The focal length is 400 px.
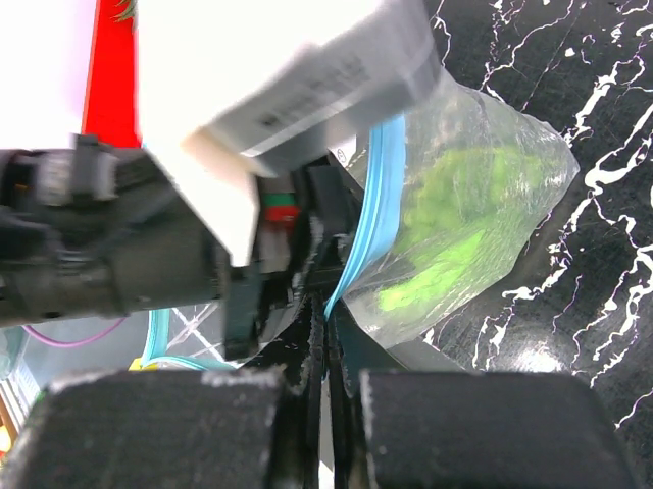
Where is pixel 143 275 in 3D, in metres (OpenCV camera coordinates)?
(-0.057, 0.008, 0.121)

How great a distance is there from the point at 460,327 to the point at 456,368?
0.035 m

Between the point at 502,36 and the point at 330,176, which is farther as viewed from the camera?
the point at 502,36

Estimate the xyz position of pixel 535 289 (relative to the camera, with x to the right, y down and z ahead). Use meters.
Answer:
(0.158, 0.032, 0.306)

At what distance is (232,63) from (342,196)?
5.4cm

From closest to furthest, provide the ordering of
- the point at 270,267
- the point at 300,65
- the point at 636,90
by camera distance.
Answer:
the point at 300,65 → the point at 270,267 → the point at 636,90

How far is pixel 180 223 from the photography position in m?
0.119

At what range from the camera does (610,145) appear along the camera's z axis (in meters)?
0.286

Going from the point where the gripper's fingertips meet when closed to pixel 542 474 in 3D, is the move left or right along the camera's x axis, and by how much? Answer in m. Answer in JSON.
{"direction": "right", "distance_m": 0.017}

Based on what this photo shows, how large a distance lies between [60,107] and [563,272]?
76.3 cm

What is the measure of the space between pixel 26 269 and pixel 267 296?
70 millimetres

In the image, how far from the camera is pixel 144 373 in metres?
0.035

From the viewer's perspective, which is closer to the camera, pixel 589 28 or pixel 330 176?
pixel 330 176

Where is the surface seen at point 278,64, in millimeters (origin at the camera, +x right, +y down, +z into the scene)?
(-8, -27, 58)

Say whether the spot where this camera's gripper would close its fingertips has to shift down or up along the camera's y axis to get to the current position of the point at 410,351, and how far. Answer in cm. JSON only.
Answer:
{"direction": "down", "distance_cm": 7.3}

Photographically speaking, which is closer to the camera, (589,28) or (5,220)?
(5,220)

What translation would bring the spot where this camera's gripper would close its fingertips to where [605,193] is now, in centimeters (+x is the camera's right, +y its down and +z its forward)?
(20.1, -6.0, 13.7)

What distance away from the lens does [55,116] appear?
0.657 m

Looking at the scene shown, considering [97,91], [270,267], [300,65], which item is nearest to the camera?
[300,65]

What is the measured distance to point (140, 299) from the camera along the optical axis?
0.127m

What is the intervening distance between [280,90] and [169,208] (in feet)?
0.230

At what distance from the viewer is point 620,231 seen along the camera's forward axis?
279mm

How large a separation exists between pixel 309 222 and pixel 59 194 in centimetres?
7.0

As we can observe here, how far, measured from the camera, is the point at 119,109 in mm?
572

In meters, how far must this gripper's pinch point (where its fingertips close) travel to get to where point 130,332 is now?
0.530

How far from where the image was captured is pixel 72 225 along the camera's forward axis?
112 mm

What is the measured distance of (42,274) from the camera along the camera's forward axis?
112mm
